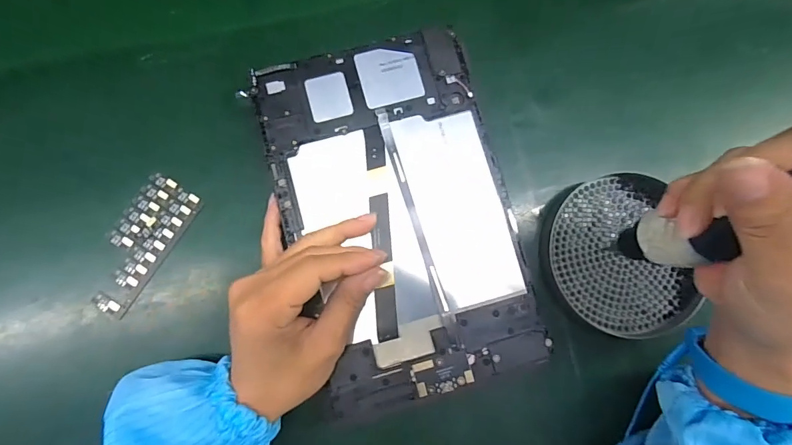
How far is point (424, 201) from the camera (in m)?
0.270
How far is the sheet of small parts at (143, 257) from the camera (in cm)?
28.8
